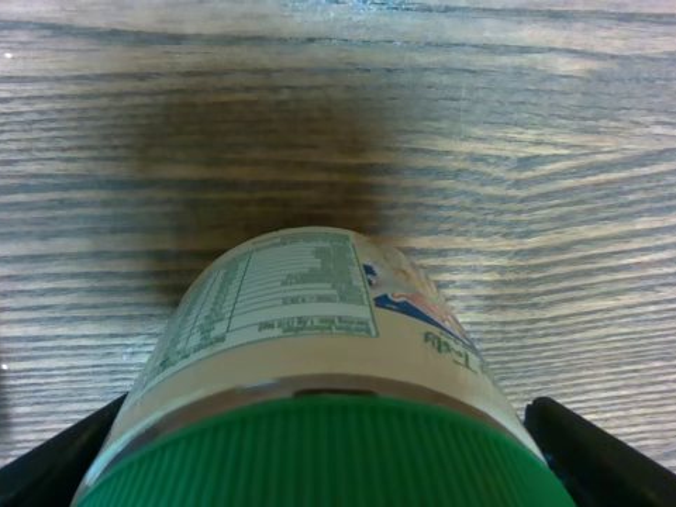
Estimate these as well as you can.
Q: how far should the hand go to the side and up or down to be in front of the green-lidded jar
A: Jog 3 millimeters to the left and 35 millimeters up.
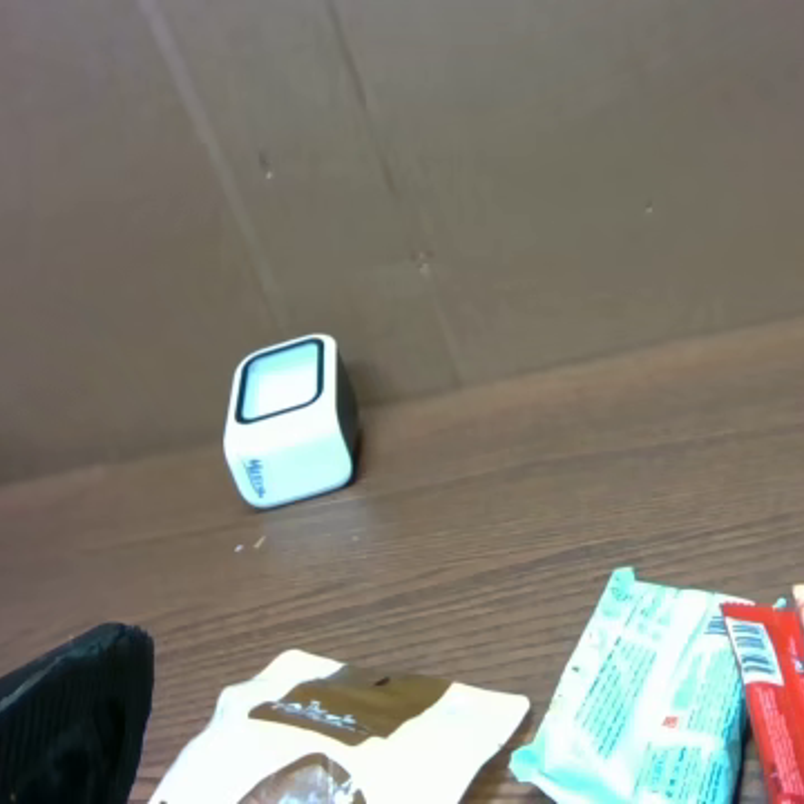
Q: how far should the hand go to the side and up or down to be in front of the teal packet
A: Jog 50 millimeters to the right and 151 millimeters down.
